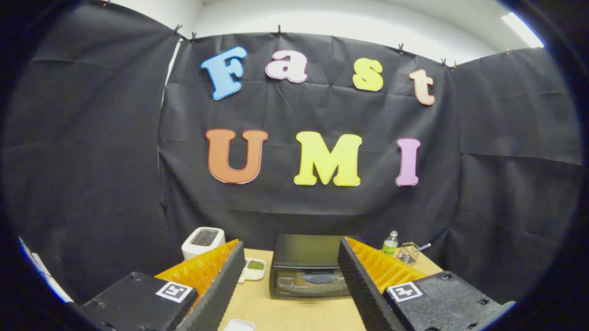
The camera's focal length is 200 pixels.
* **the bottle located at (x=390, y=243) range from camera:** 0.69 m
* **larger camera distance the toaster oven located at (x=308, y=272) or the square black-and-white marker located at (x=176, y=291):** the toaster oven
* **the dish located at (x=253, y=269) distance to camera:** 0.68 m
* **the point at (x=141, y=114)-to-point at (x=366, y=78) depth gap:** 0.31 m
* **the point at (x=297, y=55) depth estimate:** 1.02 m
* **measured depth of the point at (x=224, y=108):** 1.00 m
